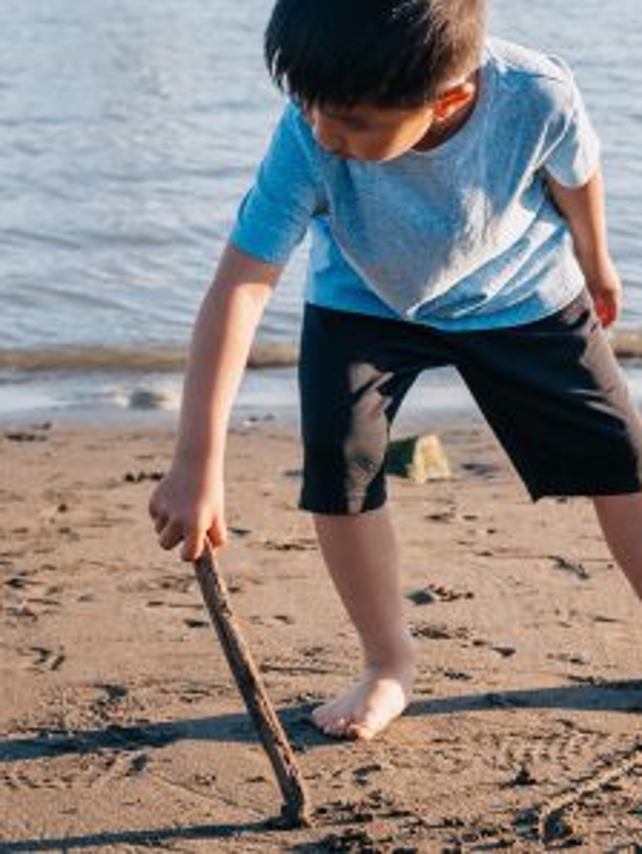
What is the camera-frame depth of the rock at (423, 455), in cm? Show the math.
Opposite edges: (385, 463), (450, 463)
True size across the view: about 18.1 cm
Size in the image = 450 - 385 = 65 px
Focal length: about 2170 px
Depth = focal length * true size / size in the image = 2170 * 18.1 / 65 = 604.3 cm
